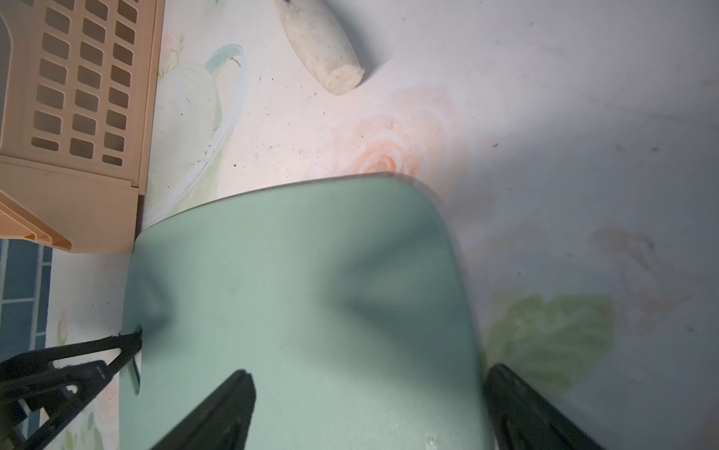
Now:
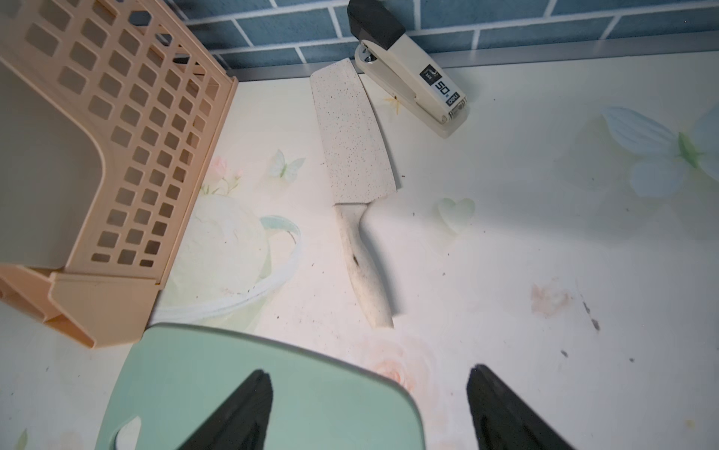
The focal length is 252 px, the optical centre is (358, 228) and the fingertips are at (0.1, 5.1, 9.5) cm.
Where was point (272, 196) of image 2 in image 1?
[212, 31]
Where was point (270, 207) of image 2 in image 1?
[212, 44]
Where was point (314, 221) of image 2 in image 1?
[255, 26]
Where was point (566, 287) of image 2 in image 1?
out of view
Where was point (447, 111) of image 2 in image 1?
out of view
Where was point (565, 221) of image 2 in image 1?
out of view
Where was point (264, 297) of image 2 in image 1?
[219, 151]
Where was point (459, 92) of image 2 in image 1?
out of view
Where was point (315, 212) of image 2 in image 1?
[255, 15]
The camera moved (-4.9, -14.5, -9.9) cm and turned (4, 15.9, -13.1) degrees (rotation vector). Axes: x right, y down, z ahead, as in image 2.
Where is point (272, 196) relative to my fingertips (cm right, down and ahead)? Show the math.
In image 1: (212, 31)
Lens distortion: small
Corrected for the turn = (212, 31) rotated by (-4, -15.9, 13.1) degrees = (172, -16)
Disparity in y = -16 - 196 = -212 px
Pixels from centre = -16 - 228 = -244 px
Depth = (focal length * move down - pixels from centre * move ahead) / disparity = (252 * (-14.5) - (-244) * (-9.9)) / (-212) = (-3654 - 2415.6) / (-212) = -6069.6 / (-212) = 28.6 cm
Right of the camera ~ -9.7 cm
Down from the camera ~ -3.4 cm
Offset = (right, down, depth) - fingertips = (-9.7, -3.4, 28.6) - (0.1, 5.1, 9.5) = (-9.8, -8.5, 19.1) cm
Is that point where the fingertips would close? no
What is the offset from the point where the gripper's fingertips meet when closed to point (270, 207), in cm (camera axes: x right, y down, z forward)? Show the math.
In image 1: (212, 44)
Lens distortion: small
Corrected for the turn = (212, 44) rotated by (-4, -15.9, 13.1) degrees = (167, -3)
Disparity in y = -3 - 207 = -210 px
Pixels from centre = -3 - 228 = -231 px
Depth = (focal length * move down - pixels from centre * move ahead) / disparity = (252 * (-14.5) - (-231) * (-9.9)) / (-210) = (-3654 - 2286.9) / (-210) = -5940.9 / (-210) = 28.3 cm
Right of the camera ~ -9.8 cm
Down from the camera ~ -2.2 cm
Offset = (right, down, depth) - fingertips = (-9.8, -2.2, 28.3) - (0.1, 5.1, 9.5) = (-9.9, -7.3, 18.8) cm
Is that point where the fingertips would close? no
